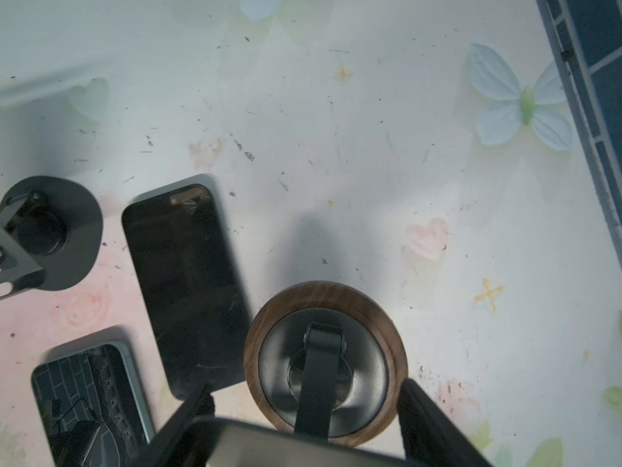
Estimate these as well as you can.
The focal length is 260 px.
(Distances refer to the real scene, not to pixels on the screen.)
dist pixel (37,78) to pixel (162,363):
0.238 m
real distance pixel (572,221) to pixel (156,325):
0.356 m
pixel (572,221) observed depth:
0.236 m
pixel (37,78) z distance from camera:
0.211 m
